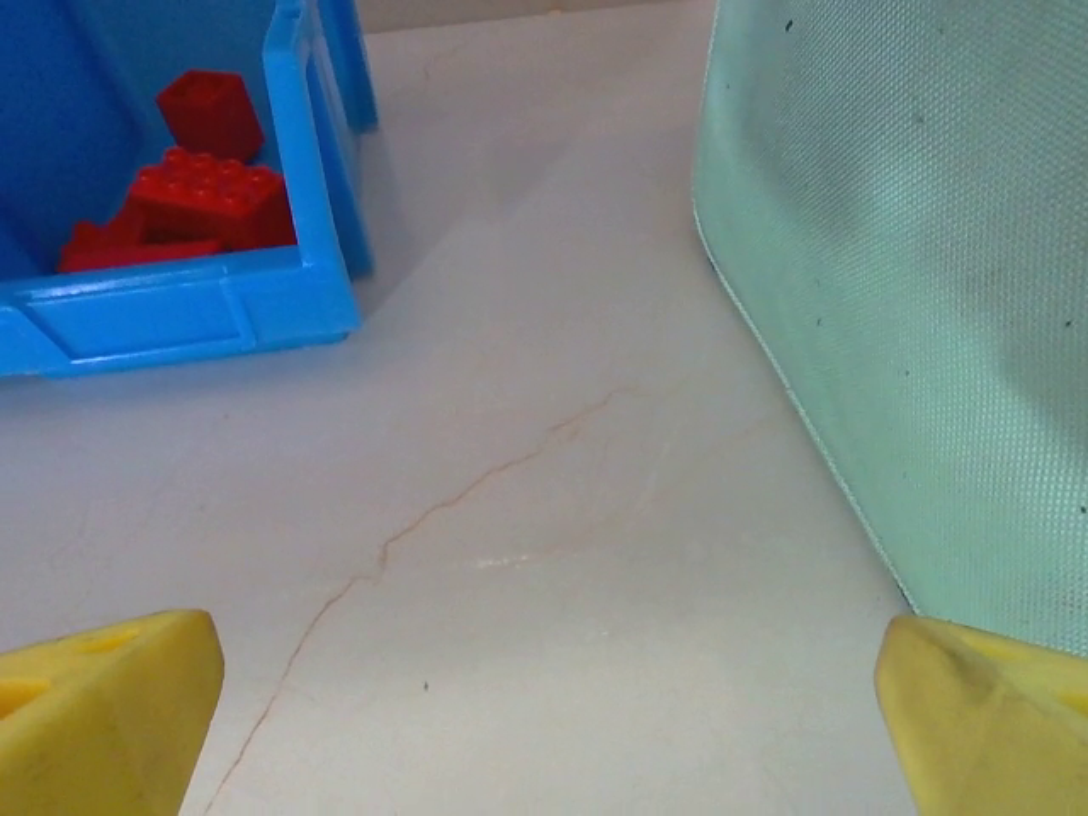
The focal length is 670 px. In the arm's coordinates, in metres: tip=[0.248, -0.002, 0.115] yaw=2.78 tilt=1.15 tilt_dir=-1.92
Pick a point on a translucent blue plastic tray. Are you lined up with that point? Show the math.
Translucent blue plastic tray: pixel (85, 63)
Where the gripper would land if it went straight down: (560, 787)
Gap right in the picture ≈ -0.241 m
Gap up in the picture ≈ 0.320 m
Picture right, in the arm's axes = (cos(yaw), sin(yaw)) = (cos(2.78), sin(2.78)) = (-0.935, 0.354)
Picture up, in the arm's axes = (-sin(yaw), cos(yaw)) = (-0.354, -0.935)
Move = gap right · picture right + gap up · picture up = -0.241 · (-0.935, 0.354) + 0.320 · (-0.354, -0.935) = (0.112, -0.385) m
Goal = tip + move = (0.248, -0.002) + (0.112, -0.385) = (0.360, -0.387) m
Length of the move = √(0.112² + (-0.385)²) = 0.401 m
Lined up (within 0.02 m)? 0.401 ≥ 0.02, so no
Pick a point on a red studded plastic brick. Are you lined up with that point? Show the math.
Red studded plastic brick: pixel (206, 106)
Where the gripper would land if it went straight down: (560, 787)
Gap right in the picture ≈ -0.173 m
Gap up in the picture ≈ 0.295 m
Picture right, in the arm's axes = (cos(yaw), sin(yaw)) = (cos(2.78), sin(2.78)) = (-0.935, 0.354)
Picture up, in the arm's axes = (-sin(yaw), cos(yaw)) = (-0.354, -0.935)
Move = gap right · picture right + gap up · picture up = -0.173 · (-0.935, 0.354) + 0.295 · (-0.354, -0.935) = (0.057, -0.337) m
Goal = tip + move = (0.248, -0.002) + (0.057, -0.337) = (0.305, -0.339) m
Length of the move = √(0.057² + (-0.337)²) = 0.342 m
Lined up (within 0.02 m)? 0.342 ≥ 0.02, so no
